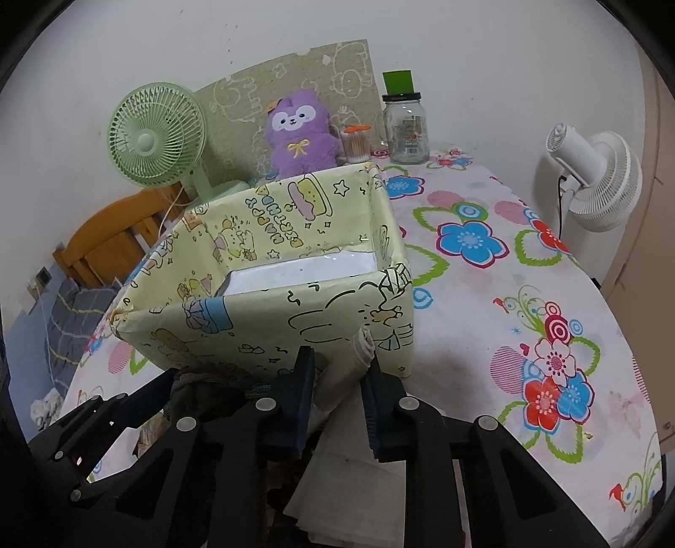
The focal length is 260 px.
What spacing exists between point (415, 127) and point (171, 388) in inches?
19.44

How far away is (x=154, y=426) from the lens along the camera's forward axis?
0.131 m

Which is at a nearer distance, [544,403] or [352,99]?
[544,403]

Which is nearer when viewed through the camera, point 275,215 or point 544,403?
point 544,403

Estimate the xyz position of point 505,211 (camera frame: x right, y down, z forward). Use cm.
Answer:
(21.9, -10.0, 27.3)

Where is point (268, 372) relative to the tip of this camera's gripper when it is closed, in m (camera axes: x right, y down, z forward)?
(-0.042, 0.015, 0.022)

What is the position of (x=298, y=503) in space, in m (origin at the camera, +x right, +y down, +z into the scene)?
(-0.021, 0.126, 0.114)

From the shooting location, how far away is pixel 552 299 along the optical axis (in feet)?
0.559

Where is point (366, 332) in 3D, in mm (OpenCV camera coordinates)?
(12, 17, 102)

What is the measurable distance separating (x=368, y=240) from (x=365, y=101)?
1.401 feet

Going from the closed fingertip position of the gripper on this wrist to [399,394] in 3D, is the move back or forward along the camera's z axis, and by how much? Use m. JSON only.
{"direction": "back", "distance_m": 0.045}

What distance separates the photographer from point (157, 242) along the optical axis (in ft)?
1.597

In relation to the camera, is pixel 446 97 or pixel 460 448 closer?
pixel 460 448

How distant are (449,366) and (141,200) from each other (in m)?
0.829

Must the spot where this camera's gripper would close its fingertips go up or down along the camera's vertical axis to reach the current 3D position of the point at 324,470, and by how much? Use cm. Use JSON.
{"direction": "down", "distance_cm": 7.2}

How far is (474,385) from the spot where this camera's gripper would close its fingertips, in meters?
0.097

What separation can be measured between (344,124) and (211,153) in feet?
1.100

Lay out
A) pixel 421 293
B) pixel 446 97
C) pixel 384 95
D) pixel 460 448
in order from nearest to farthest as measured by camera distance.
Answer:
1. pixel 460 448
2. pixel 421 293
3. pixel 384 95
4. pixel 446 97

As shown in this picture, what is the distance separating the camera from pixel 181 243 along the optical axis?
21.2 cm

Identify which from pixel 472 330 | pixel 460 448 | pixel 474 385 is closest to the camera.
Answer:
pixel 460 448

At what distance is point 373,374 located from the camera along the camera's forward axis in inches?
3.69

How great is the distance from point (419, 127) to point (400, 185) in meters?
0.138

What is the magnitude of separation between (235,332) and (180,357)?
0.059m

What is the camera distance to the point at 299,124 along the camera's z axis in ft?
1.373

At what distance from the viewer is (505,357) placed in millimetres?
153

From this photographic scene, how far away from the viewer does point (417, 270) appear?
0.234 metres

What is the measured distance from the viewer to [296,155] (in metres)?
0.432
